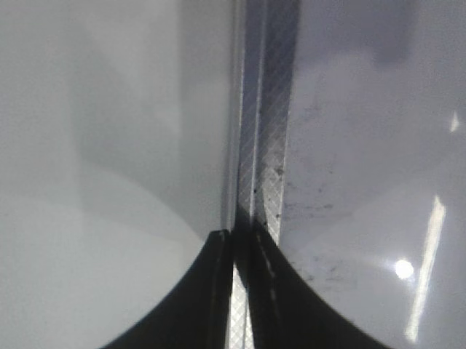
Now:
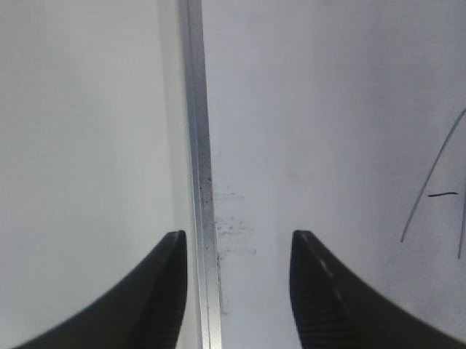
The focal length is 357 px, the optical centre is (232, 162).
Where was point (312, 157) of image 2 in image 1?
out of view
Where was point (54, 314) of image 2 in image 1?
out of view
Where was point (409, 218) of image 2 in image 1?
out of view
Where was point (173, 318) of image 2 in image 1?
on the gripper
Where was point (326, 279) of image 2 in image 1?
on the gripper
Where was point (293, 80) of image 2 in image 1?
out of view
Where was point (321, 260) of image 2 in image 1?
on the gripper
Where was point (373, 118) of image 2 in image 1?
out of view
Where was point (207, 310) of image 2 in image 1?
out of view
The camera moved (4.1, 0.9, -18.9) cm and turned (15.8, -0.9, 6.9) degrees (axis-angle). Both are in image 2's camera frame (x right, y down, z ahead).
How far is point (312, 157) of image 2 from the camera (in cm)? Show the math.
In image 1: out of view, so can't triangulate
Estimated depth ≈ 31.4 cm
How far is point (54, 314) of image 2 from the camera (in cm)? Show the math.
In image 1: out of view, so can't triangulate
Estimated depth ≈ 28.3 cm
